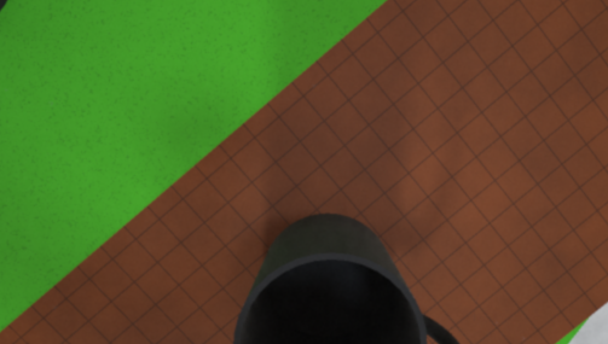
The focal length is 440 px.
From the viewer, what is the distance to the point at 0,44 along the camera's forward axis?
29.3 cm

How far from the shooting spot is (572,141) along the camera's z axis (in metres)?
0.283

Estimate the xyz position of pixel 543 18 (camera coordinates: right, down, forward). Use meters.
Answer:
(0.155, -0.099, 0.278)

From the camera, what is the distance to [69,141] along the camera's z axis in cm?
29.7

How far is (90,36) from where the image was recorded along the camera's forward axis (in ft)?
0.954

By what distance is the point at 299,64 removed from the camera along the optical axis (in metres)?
0.287

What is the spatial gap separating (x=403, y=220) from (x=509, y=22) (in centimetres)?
14.6

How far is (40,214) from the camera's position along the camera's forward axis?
0.988ft

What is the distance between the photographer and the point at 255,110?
0.952 ft

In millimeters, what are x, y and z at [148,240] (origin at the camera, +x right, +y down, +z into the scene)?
(-102, 46, 300)

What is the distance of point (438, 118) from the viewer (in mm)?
286
